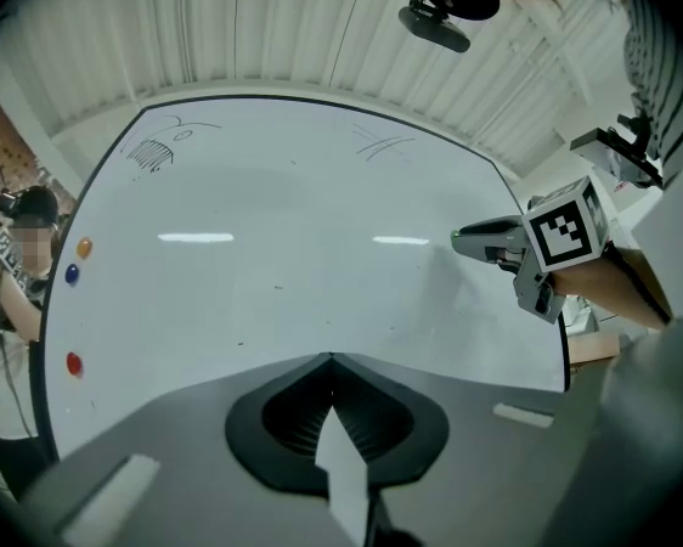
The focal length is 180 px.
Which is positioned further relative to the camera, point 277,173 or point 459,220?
point 459,220

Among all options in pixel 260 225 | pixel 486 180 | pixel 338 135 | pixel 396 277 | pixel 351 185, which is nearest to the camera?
pixel 260 225

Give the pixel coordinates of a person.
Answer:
(4, 263)

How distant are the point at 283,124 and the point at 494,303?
0.535 metres

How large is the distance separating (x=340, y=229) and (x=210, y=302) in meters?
0.182

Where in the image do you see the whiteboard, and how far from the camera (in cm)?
[309, 263], 21.5 cm

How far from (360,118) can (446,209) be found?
0.309 m

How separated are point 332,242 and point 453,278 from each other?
0.678ft

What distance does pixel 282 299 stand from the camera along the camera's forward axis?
193mm

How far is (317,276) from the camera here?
21.3cm

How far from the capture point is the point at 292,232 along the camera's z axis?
0.222 meters

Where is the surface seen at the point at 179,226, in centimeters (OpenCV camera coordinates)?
(-20.4, -5.8, 17.9)

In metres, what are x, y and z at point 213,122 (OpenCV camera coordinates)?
(-0.251, -0.300, 0.249)

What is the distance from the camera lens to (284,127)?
290 mm

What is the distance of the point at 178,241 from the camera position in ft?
0.570

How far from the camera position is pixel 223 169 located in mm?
223

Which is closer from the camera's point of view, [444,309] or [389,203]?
[444,309]

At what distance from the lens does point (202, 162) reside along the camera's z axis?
21.6 centimetres

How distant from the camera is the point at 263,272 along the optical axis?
7.69 inches
